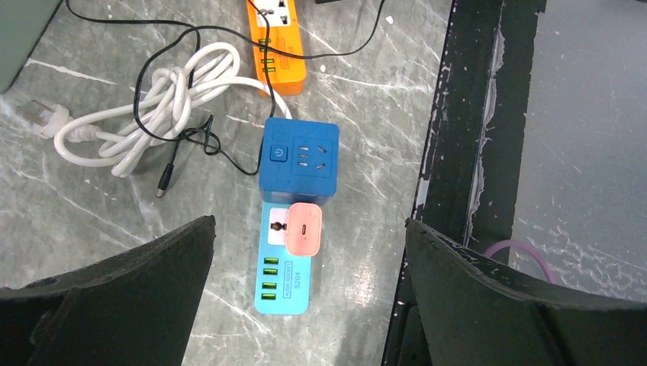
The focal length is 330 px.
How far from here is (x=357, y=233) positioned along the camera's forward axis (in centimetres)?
34.6

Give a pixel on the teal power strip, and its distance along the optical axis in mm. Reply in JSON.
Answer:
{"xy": [284, 287], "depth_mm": 297}

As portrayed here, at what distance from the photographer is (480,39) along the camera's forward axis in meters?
0.405

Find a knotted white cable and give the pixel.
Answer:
[152, 107]

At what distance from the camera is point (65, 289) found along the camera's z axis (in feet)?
0.223

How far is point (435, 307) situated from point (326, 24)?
0.352m

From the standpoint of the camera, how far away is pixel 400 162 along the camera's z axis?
14.42 inches

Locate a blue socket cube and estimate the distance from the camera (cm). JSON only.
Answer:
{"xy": [298, 162], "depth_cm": 25.4}

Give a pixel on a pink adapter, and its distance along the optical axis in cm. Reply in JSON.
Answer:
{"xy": [304, 229], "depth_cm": 26.5}

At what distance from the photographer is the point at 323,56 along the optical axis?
0.369 meters

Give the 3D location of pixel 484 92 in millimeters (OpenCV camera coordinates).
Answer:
(195, -111, 394)

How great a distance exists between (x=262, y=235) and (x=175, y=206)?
9.5 cm

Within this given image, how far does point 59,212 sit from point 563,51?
0.603 m

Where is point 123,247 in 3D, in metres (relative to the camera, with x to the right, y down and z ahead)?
(-0.188, 0.059, 0.308)

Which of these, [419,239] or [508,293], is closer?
[508,293]

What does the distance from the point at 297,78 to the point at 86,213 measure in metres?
0.239

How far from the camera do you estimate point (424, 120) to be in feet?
1.242

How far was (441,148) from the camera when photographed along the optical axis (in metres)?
0.376

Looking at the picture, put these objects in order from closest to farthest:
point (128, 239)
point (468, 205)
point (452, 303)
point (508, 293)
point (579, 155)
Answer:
point (508, 293)
point (452, 303)
point (128, 239)
point (468, 205)
point (579, 155)

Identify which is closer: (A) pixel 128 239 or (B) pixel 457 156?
(A) pixel 128 239

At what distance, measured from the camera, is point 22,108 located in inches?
12.29
